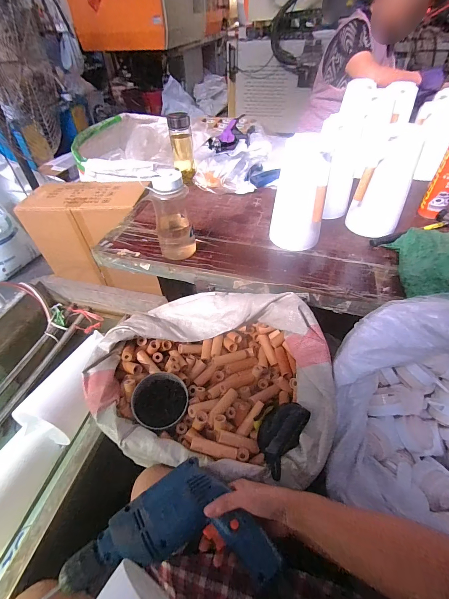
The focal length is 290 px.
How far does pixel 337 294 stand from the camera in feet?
2.075

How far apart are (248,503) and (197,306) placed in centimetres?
41.1

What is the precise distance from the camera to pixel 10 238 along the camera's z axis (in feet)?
4.699

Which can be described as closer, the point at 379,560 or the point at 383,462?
the point at 379,560

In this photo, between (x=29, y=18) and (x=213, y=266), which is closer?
(x=213, y=266)

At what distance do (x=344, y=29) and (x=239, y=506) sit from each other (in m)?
1.727

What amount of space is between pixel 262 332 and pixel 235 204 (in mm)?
450

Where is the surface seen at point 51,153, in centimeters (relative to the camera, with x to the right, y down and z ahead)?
(-120.0, -100.9, 200.4)

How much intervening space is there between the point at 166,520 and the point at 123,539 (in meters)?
0.054

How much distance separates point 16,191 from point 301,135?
1453mm

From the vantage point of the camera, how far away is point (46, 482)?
572 millimetres

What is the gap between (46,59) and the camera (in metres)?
1.927

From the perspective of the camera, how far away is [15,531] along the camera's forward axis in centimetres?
51.3

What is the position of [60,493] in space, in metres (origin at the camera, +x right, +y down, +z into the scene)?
(-0.283, 0.334, 0.494)

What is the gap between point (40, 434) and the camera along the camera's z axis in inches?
22.10

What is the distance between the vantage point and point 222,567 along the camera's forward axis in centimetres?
36.6

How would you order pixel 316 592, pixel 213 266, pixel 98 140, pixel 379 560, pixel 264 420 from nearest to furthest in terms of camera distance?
pixel 379 560 → pixel 316 592 → pixel 264 420 → pixel 213 266 → pixel 98 140

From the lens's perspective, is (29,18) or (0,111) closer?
(0,111)

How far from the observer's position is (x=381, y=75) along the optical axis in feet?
4.078

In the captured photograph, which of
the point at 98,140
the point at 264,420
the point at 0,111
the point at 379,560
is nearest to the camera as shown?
the point at 379,560

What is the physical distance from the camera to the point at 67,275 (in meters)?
1.095

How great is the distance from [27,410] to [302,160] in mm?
772

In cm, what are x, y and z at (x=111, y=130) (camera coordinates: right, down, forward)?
(-50.7, -75.4, 129.4)
